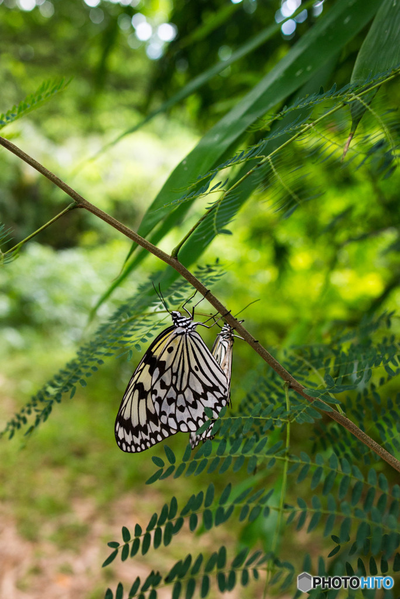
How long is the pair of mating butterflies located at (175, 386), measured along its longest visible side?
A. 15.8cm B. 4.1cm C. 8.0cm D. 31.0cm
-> C
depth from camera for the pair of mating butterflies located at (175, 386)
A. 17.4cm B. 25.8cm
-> B
